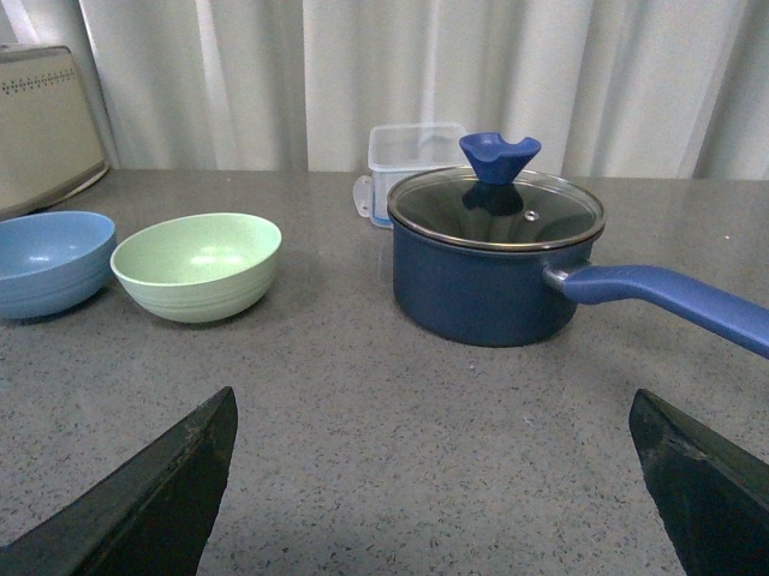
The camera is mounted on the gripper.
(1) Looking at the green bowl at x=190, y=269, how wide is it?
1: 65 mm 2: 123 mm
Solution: 2: 123 mm
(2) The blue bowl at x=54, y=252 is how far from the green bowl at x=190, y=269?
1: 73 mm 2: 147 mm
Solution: 2: 147 mm
